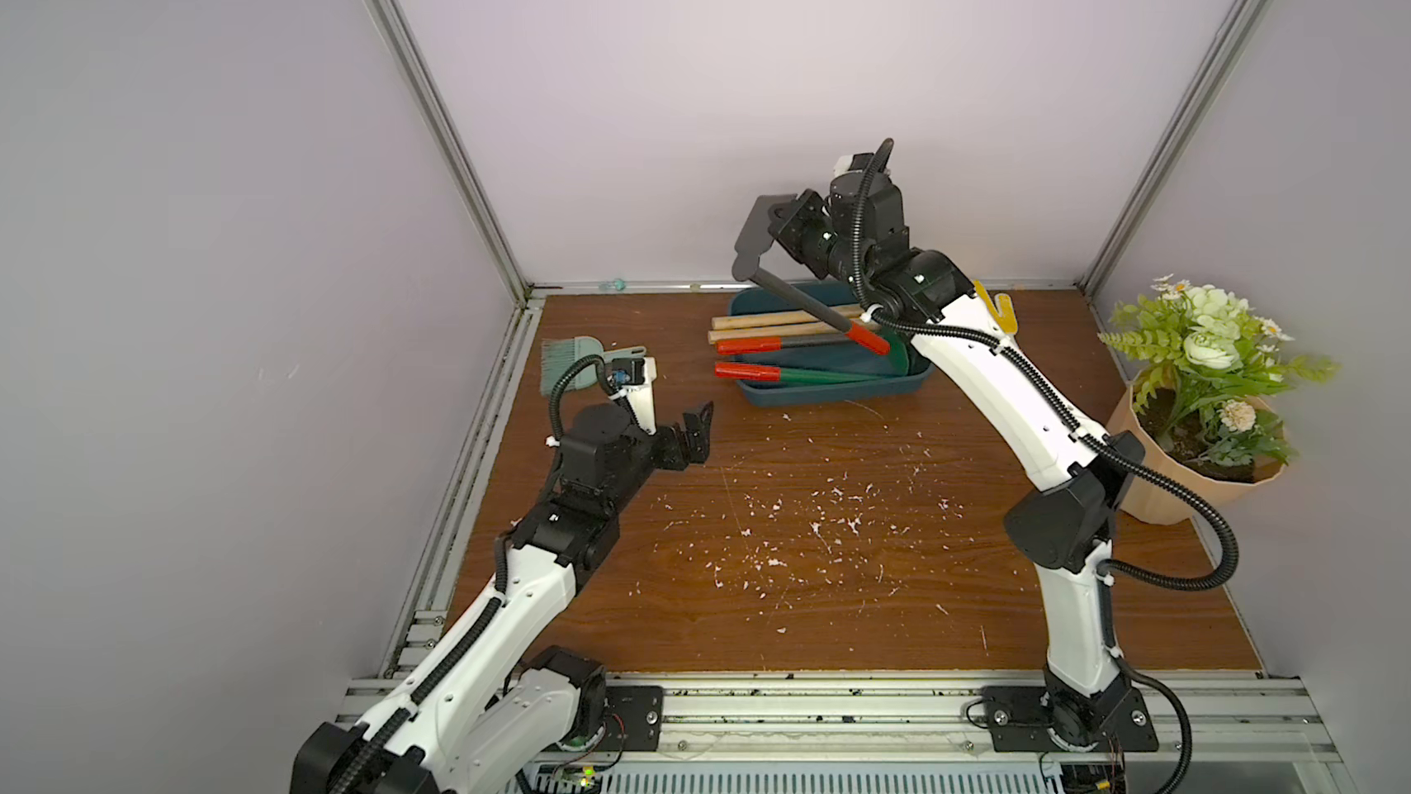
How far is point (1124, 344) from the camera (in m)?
0.749
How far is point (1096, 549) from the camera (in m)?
0.564
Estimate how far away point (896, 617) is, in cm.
82.9
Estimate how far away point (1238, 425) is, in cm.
80.6
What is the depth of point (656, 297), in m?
1.237
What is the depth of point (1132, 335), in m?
0.751
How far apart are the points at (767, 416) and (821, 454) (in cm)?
11.7
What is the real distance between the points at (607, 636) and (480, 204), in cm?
76.2
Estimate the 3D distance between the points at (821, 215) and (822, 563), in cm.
51.2
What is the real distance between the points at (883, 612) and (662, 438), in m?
0.406
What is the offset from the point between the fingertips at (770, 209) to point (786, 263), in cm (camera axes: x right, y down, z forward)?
1.9, 7.4, -3.7
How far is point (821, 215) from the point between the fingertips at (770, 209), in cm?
10.7
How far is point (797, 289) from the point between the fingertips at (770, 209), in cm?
12.4
